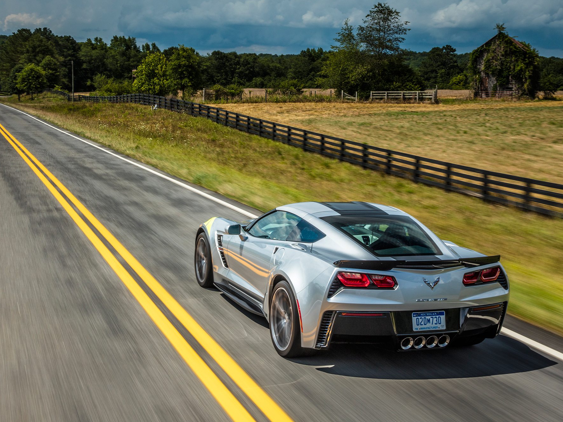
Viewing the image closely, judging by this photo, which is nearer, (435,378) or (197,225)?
(435,378)

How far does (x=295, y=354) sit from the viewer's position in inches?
182

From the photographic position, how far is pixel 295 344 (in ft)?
14.9

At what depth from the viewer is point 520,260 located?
31.6 ft

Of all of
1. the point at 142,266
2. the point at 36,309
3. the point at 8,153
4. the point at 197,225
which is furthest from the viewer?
the point at 8,153

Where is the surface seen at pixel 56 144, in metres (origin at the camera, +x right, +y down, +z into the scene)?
(-10.33, -3.04, 26.01)

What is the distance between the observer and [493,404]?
13.1 ft

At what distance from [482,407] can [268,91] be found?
74.5 metres

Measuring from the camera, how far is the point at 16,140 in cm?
2791

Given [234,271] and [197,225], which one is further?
[197,225]

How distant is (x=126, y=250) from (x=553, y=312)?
574 cm

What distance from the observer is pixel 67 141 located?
27763 mm

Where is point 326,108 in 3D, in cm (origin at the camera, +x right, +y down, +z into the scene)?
(457, -1037, 5684)

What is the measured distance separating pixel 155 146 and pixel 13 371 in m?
22.6

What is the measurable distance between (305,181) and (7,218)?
10663 mm

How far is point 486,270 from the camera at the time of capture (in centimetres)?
458

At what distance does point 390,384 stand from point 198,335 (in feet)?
5.96

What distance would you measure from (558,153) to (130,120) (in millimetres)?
28483

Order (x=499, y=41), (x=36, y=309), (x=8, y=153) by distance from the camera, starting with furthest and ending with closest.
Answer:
(x=499, y=41) → (x=8, y=153) → (x=36, y=309)

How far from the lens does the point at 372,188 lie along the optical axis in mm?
18130

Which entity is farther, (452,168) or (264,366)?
(452,168)

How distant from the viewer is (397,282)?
422 cm

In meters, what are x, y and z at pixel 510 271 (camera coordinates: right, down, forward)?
(3.07, 0.81, 7.51)
